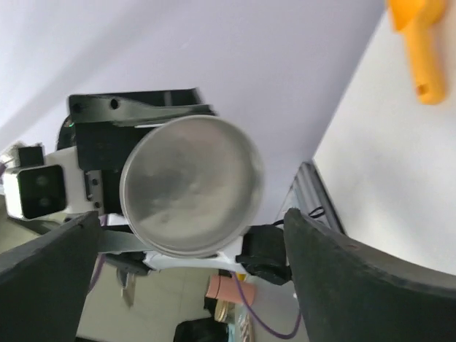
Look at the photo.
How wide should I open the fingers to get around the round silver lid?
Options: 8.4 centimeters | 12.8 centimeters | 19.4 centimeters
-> 8.4 centimeters
